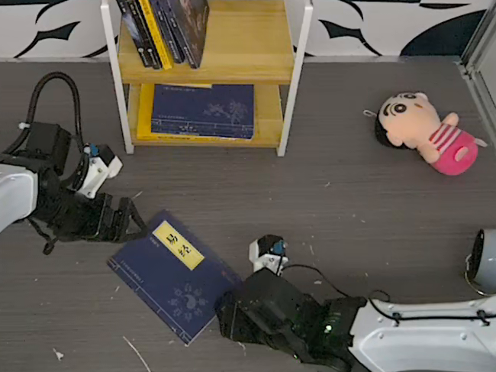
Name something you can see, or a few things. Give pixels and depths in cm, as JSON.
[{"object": "black deer antler book", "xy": [139, 18], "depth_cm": 85.9}]
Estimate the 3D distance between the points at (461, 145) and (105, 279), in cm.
65.8
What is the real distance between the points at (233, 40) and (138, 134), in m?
0.244
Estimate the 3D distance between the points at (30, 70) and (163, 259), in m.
0.550
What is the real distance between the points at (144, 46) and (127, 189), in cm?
30.2
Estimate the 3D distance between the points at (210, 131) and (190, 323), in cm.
33.7
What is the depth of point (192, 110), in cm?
106.2
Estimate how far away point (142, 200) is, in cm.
102.7
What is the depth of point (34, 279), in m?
0.927
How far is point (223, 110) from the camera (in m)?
1.053
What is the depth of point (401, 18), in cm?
121.9
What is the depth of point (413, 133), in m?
1.046
